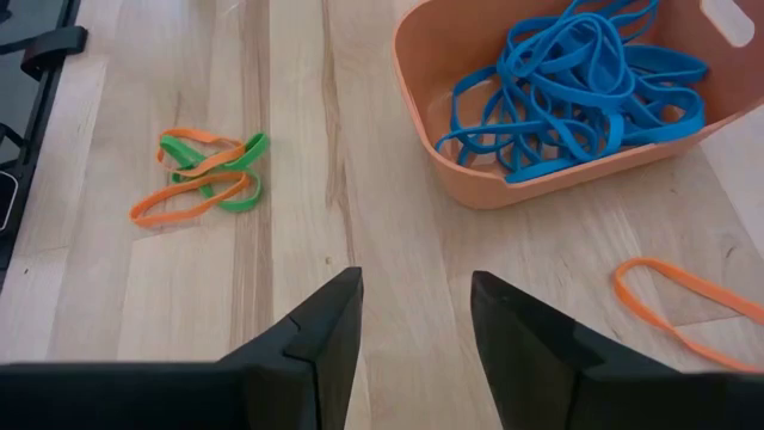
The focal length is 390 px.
### would 3 inches of forward travel leave the gripper short of the orange basket @ (449, 37)
Yes

### Find the left/right offset of the orange basket @ (449, 37) relative to the tips of the gripper. In inches, please. Digits only. Positive means right.
+1.0

### Looking through the wrist camera, do I go up or down to face the orange basket @ (449, 37) head-on?
up

